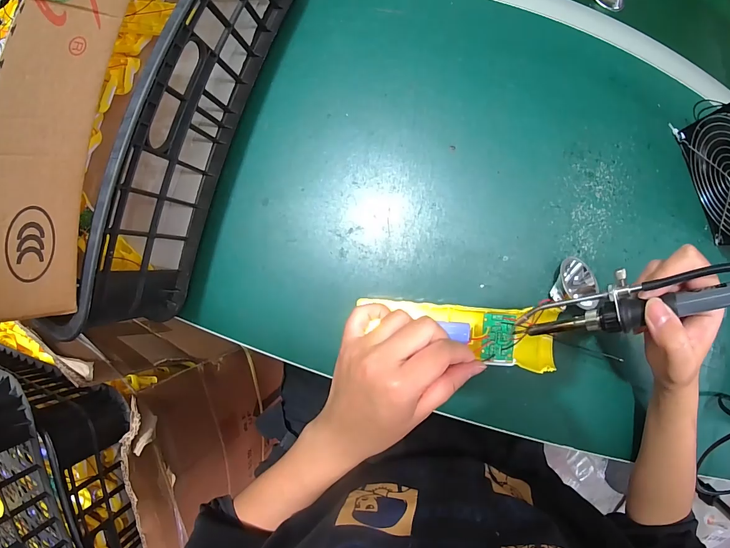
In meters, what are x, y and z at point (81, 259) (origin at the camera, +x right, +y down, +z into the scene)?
(-0.196, -0.014, 0.212)

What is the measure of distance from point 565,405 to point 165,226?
40.9 cm

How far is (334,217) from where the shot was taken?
0.324 m

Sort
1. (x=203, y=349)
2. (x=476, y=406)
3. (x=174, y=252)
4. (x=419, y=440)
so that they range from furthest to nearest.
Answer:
(x=203, y=349)
(x=419, y=440)
(x=174, y=252)
(x=476, y=406)

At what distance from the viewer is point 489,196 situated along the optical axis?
30.4 centimetres

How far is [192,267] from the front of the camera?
336mm

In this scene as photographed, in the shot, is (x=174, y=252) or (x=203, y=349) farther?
(x=203, y=349)

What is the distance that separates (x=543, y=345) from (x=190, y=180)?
13.88 inches

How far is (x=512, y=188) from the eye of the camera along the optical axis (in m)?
0.300

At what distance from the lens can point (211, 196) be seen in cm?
33.2

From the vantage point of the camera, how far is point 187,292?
338mm

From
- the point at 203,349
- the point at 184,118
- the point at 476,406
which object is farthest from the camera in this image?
the point at 203,349

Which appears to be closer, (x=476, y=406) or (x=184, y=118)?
(x=184, y=118)

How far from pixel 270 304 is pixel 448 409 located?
18.2 cm

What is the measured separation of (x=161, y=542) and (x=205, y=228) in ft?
1.266

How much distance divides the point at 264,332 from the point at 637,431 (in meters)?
0.374

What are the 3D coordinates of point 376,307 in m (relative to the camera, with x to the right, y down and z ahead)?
(0.009, 0.025, 0.281)

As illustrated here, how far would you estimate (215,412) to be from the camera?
1.882 feet

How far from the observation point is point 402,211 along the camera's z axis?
0.315 metres

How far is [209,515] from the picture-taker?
300 millimetres

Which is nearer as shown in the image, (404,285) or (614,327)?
(614,327)

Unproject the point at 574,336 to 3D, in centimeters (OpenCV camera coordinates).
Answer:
(18.0, 5.1, 29.0)

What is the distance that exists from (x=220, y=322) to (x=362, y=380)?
17.3cm
